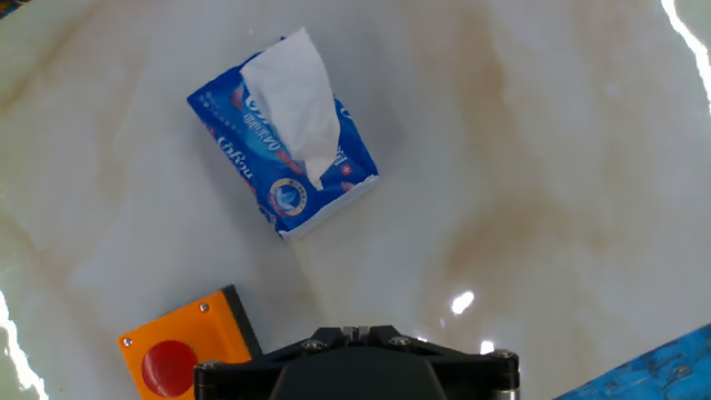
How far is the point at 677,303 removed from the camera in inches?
16.38

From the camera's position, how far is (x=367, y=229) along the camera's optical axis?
0.429 metres

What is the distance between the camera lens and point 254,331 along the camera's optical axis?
0.434 meters

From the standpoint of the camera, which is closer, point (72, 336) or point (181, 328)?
point (181, 328)

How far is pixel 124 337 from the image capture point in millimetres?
379

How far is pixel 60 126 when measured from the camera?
1.445 feet

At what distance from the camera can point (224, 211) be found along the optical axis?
43.4 cm

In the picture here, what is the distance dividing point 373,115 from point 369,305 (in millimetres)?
162

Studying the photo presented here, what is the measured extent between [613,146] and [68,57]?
473 mm

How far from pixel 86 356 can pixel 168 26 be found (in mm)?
296

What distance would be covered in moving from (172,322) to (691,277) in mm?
416

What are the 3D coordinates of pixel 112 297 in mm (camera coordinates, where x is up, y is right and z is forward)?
(-79, -215, 439)

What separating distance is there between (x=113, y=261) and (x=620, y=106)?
0.450 m

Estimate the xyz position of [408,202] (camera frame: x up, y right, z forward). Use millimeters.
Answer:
(4, 41, 427)

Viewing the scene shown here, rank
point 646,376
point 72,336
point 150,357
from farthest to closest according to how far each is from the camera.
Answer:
point 72,336
point 646,376
point 150,357

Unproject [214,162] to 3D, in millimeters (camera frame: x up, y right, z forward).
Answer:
(38, -125, 434)

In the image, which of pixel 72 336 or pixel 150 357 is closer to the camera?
pixel 150 357

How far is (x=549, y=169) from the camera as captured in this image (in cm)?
42.1

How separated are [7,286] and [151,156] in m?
0.174

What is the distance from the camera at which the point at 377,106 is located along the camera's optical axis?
0.428 m

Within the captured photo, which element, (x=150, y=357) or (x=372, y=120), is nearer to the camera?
(x=150, y=357)

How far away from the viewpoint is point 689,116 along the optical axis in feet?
1.361

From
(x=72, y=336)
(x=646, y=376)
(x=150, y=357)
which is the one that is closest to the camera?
(x=150, y=357)
